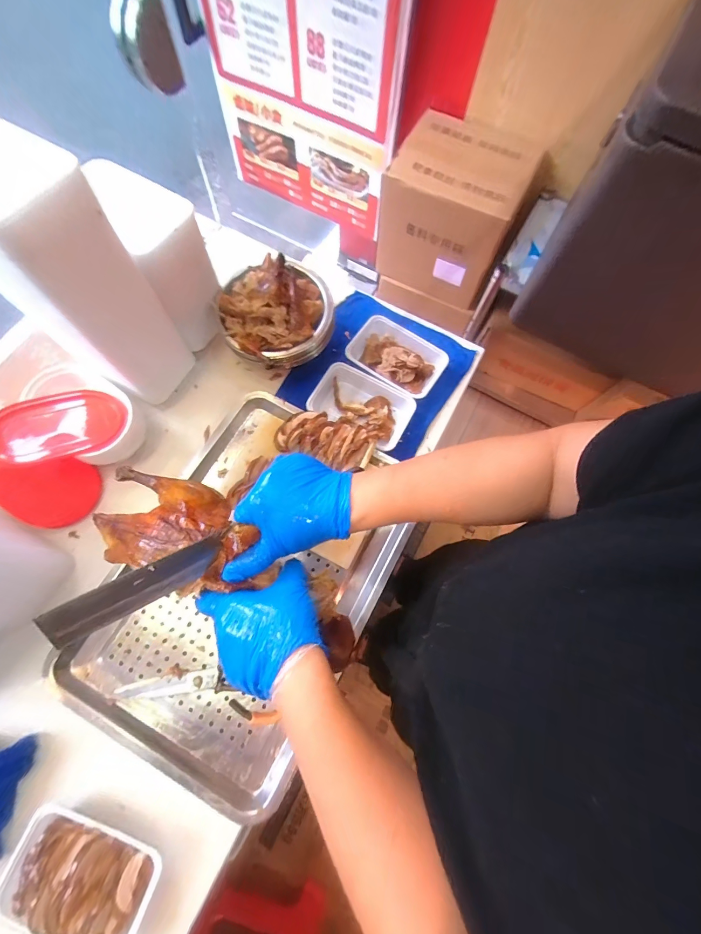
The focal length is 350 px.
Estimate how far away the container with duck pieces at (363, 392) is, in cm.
61.5
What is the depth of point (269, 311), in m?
0.533
